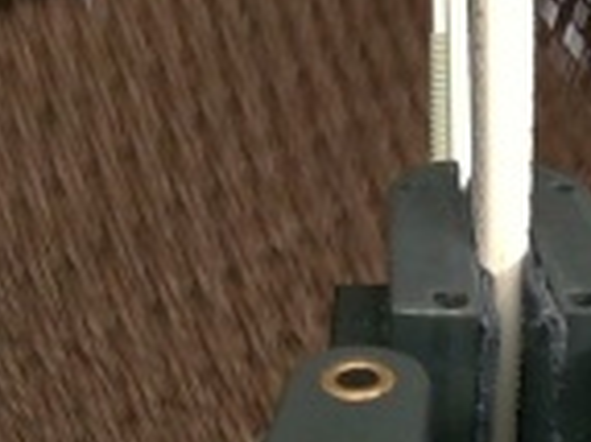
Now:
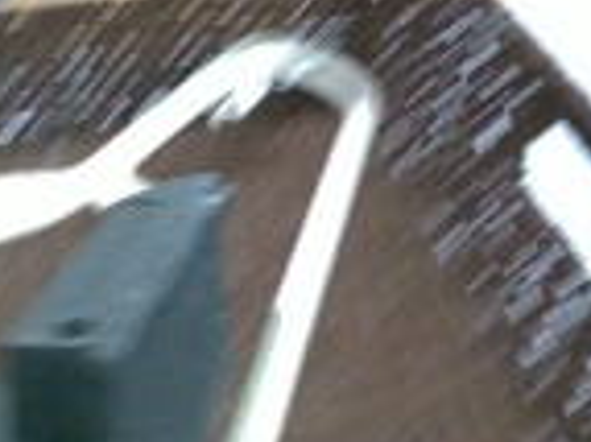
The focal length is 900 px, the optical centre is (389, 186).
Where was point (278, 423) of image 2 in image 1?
hidden
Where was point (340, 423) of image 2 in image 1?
hidden
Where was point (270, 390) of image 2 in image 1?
hidden
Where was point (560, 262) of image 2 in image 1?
out of view
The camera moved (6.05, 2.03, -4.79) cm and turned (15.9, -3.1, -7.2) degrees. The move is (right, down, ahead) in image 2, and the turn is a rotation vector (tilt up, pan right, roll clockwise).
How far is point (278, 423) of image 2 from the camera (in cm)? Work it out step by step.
In image 1: hidden, so can't triangulate
Estimated depth ~ 29.8 cm
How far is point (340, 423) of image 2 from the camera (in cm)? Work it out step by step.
In image 1: hidden, so can't triangulate
Estimated depth ~ 30.1 cm
